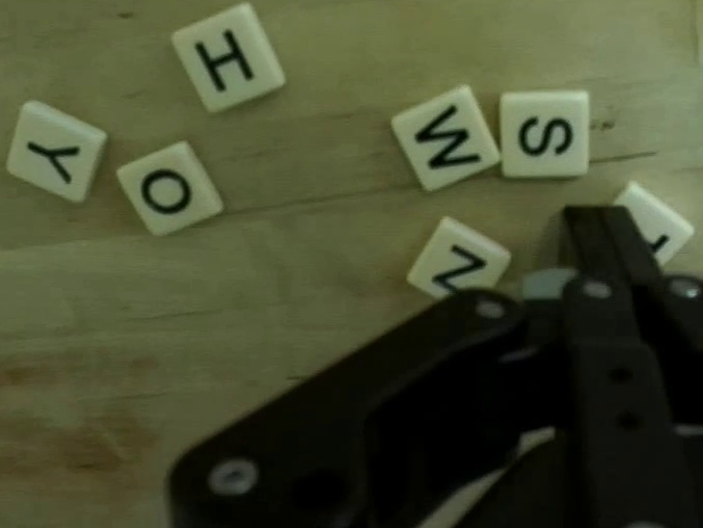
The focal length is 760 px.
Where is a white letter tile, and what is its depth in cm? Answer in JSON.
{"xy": [661, 220], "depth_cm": 17.3}
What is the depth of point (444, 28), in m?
0.161
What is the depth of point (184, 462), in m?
0.089
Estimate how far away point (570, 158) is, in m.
0.165
